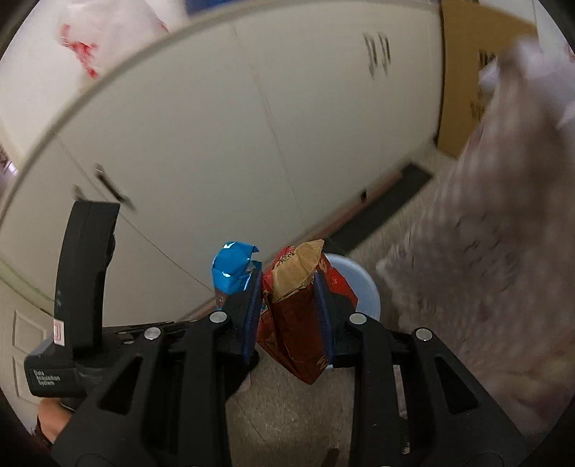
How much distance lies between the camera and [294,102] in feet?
1.45

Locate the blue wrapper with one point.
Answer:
[234,269]

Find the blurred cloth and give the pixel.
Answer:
(496, 216)

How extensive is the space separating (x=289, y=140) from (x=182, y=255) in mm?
394

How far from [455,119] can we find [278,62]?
0.91m

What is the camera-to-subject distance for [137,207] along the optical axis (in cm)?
37.7

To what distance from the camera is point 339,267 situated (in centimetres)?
49.6

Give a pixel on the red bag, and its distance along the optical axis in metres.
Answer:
(302, 323), 0.122 metres

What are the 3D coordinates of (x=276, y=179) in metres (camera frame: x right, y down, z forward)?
(-0.032, -0.108, 0.550)

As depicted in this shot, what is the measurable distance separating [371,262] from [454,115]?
81.0 centimetres

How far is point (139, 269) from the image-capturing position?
18.11 inches

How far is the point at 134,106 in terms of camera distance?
0.27m

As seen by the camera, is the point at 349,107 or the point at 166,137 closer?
the point at 166,137

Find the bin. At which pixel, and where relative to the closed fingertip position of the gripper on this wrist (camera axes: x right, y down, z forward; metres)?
(363, 284), offset (0.168, 0.105, 0.339)

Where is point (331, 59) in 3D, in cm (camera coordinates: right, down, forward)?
(10.1, -38.3, 41.0)

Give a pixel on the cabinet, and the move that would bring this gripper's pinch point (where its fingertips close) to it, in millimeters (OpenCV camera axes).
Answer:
[252, 126], offset (-77, -235, 296)

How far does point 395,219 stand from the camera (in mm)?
795

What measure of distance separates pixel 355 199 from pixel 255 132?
1.687ft

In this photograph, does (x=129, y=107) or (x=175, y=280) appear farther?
(x=175, y=280)

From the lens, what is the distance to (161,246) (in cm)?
46.7

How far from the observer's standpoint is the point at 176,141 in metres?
0.35
